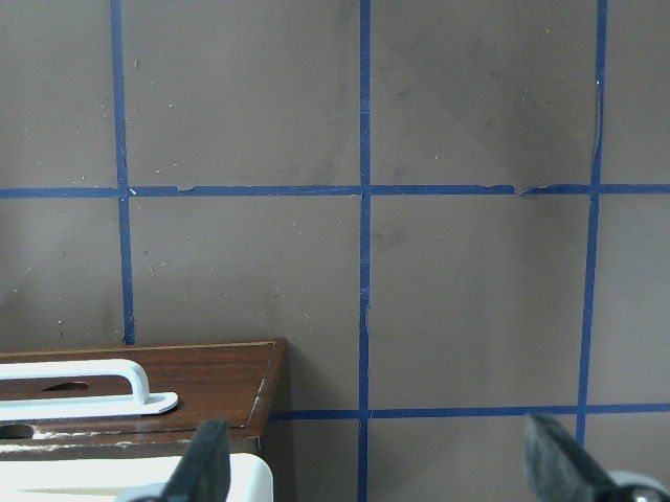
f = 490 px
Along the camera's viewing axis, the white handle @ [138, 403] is 0.381 m out.
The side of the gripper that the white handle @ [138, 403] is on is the left.
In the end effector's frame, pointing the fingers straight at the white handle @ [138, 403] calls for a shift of 0.168 m to the left and 0.086 m down.
